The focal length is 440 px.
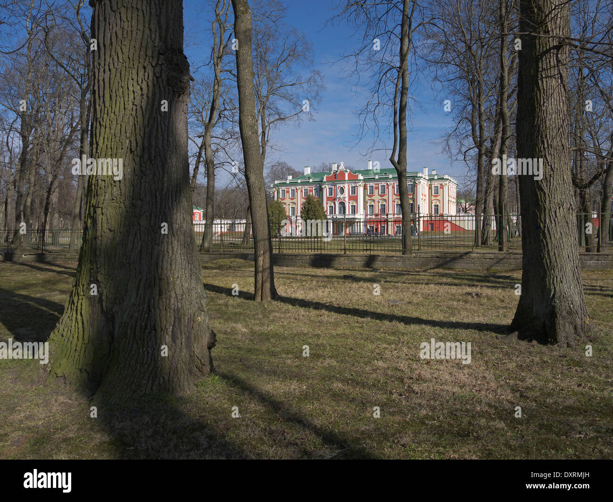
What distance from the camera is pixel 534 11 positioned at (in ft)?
19.1

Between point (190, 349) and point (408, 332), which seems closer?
point (190, 349)

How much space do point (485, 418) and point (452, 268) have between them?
455 inches

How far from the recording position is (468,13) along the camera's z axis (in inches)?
742

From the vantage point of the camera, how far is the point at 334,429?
342cm

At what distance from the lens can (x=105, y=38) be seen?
410 centimetres

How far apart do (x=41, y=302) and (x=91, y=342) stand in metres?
6.16

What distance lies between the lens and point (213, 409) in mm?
3785

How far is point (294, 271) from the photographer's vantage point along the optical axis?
15047 mm

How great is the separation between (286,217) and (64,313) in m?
48.8

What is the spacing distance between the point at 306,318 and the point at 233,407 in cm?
384

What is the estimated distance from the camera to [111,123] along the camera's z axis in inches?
162

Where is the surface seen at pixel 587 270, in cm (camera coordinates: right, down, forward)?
(848, 58, 1318)

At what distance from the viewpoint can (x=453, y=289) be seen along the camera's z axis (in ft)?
34.7

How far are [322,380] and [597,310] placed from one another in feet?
19.3

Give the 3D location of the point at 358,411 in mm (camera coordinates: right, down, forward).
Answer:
(445, 1375, 3736)

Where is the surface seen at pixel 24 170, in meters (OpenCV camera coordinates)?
(-15.22, -4.36, 23.61)

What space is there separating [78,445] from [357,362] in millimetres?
2974

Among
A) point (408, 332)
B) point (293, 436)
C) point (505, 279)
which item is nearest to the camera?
point (293, 436)

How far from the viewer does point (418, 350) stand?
18.5ft

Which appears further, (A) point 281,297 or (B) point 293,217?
(B) point 293,217

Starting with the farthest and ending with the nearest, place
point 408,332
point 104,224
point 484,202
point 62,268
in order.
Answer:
point 484,202
point 62,268
point 408,332
point 104,224
